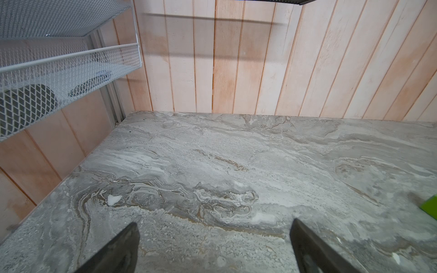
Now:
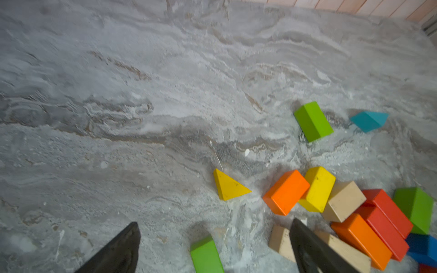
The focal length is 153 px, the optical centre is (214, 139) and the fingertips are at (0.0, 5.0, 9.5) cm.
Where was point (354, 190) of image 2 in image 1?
out of view
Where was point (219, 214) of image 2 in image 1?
out of view
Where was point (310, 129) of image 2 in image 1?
out of view
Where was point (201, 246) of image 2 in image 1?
out of view
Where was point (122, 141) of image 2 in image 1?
[235, 231]
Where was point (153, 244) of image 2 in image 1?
out of view
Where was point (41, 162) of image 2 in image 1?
[155, 252]
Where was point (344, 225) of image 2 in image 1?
out of view
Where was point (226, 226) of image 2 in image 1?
out of view
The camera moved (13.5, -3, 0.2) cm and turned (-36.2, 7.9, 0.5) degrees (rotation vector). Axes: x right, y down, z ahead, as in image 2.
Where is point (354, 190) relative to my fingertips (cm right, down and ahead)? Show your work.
Match in image 1: out of view, so can't triangulate
Depth by eye ≈ 22.5 cm
Right of the camera ≈ 20.6 cm
Down from the camera ≈ 7.1 cm
Offset = (right, down, depth) - fingertips = (20.6, 7.1, 22.5) - (0.0, 5.0, 9.5) = (20.6, 2.1, 13.0) cm
Between the fingers? no
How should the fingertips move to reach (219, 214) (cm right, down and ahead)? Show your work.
Match in image 1: out of view, so can't triangulate
Depth by eye ≈ 21.5 cm
Right of the camera ≈ 0.7 cm
Down from the camera ≈ 9.8 cm
Offset = (right, down, depth) - fingertips = (0.7, 9.8, 21.5) - (0.0, 5.0, 9.5) = (0.7, 4.8, 12.0) cm
Between the fingers? no
